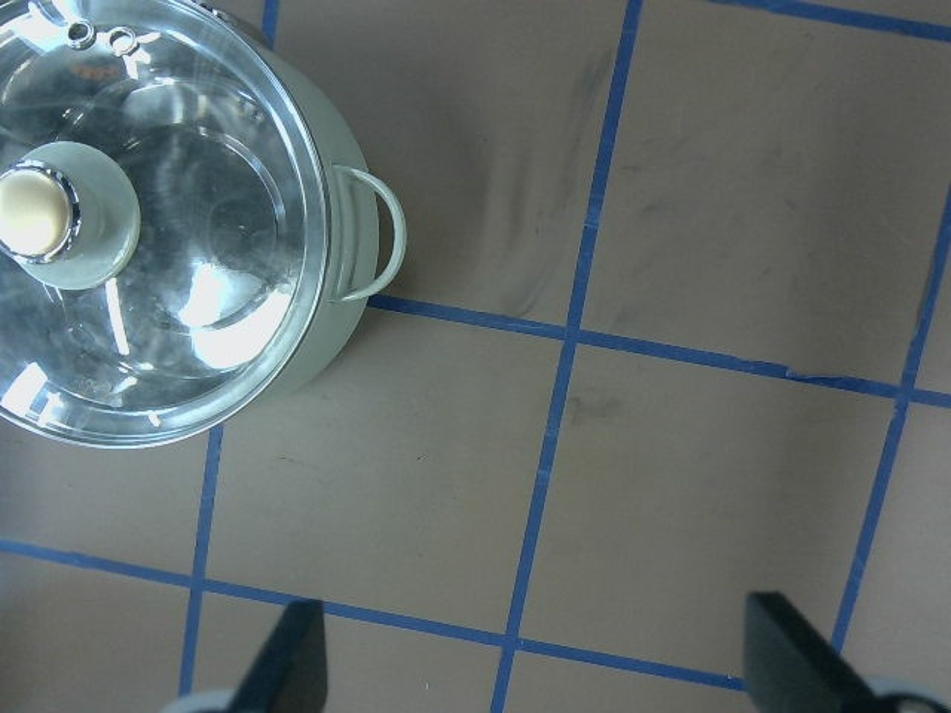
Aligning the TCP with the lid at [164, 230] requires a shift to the left.
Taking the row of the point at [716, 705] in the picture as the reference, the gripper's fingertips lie above it.
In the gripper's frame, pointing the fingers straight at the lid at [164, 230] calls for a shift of 179 mm left and 106 mm up.
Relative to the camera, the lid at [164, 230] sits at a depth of 362 mm.
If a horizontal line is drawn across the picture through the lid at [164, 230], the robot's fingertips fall below it.
